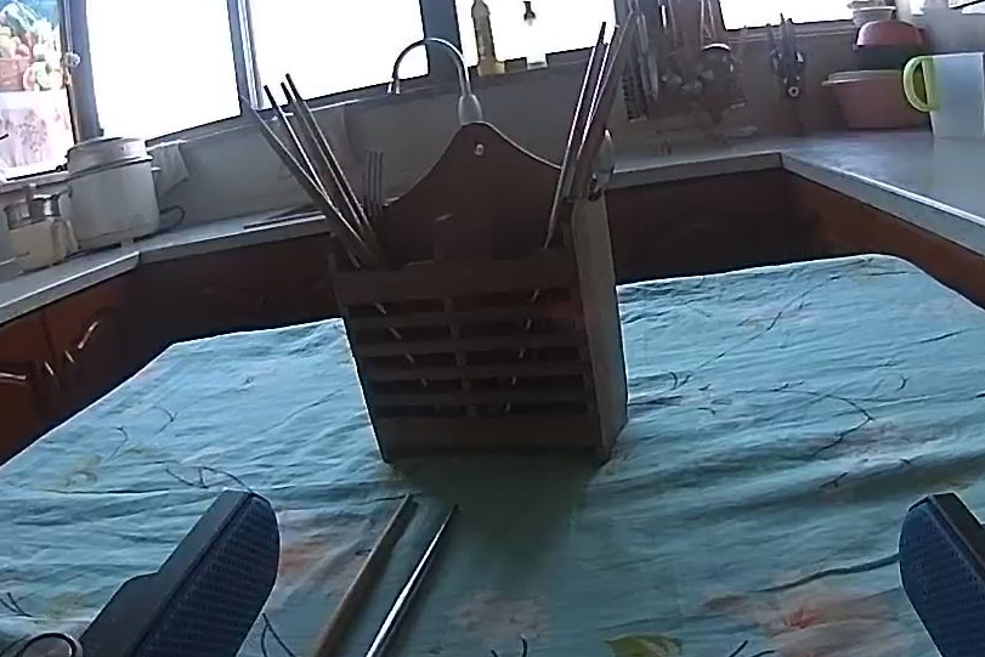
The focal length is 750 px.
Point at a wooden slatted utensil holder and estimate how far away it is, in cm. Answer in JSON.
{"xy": [483, 341], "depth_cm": 39.1}
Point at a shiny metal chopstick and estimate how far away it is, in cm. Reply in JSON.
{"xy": [383, 636], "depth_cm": 25.6}
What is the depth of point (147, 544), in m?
0.337
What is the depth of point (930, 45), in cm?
174.5
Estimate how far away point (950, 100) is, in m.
1.210
